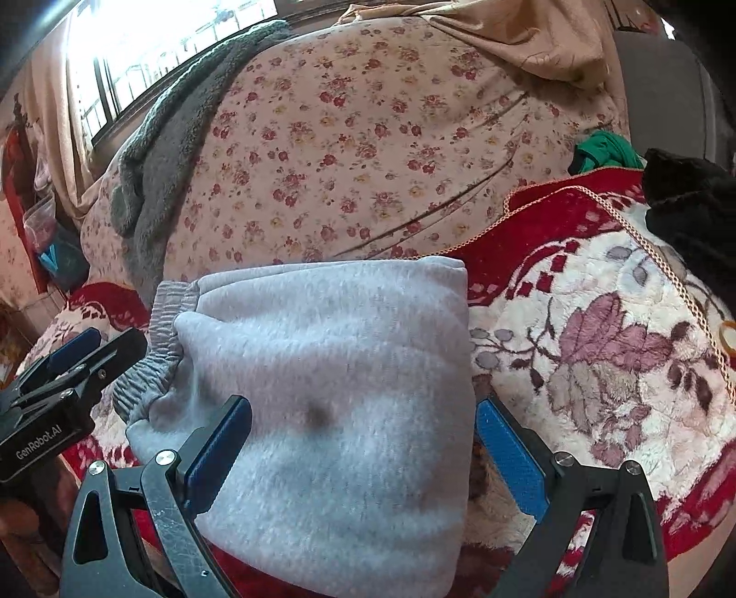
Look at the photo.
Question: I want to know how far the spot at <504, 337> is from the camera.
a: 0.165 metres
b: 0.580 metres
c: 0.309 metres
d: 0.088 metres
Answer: c

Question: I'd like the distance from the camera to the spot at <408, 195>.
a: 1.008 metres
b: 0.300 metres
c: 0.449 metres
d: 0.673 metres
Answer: c

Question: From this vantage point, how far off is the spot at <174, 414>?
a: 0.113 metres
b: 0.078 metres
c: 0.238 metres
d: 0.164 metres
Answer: d

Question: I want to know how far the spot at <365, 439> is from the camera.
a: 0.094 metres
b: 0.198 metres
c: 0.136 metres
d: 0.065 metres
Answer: c

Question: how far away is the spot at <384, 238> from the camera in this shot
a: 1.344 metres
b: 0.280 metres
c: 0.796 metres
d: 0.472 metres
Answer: d

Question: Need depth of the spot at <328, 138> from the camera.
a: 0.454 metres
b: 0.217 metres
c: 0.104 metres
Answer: a

